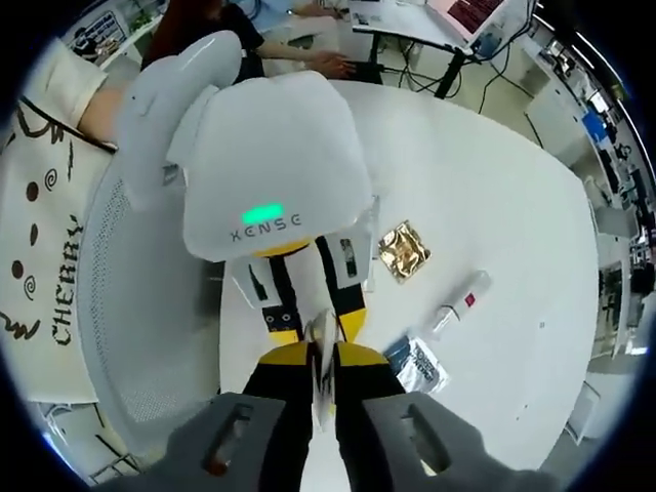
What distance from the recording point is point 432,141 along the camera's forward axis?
0.32 m

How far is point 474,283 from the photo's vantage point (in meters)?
0.25

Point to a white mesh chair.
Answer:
[144, 317]

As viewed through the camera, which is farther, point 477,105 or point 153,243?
point 477,105

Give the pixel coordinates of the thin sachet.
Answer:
(323, 394)

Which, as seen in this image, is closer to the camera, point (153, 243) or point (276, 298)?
point (276, 298)

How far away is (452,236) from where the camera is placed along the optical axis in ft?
0.94

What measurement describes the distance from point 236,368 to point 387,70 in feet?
6.82

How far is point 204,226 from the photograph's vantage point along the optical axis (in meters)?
0.05

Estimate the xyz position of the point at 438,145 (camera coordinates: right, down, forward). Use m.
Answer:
(0.203, -0.182, 0.321)

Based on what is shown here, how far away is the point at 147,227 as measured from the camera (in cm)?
20.6

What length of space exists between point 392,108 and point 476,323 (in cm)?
40.2

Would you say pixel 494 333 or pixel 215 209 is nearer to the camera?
pixel 215 209

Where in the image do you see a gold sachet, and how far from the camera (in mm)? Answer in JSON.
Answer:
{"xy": [403, 250], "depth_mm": 280}

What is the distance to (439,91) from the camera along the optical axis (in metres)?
0.51

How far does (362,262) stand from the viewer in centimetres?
14.0

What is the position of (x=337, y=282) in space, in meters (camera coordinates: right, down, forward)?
(0.008, 0.024, 0.143)

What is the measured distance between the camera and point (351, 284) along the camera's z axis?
0.14m

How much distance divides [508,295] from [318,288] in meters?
0.33

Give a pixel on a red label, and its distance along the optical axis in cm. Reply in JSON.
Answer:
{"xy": [470, 299], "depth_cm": 23.9}

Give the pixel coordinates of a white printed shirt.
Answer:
(52, 268)

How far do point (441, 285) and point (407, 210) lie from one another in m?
0.12
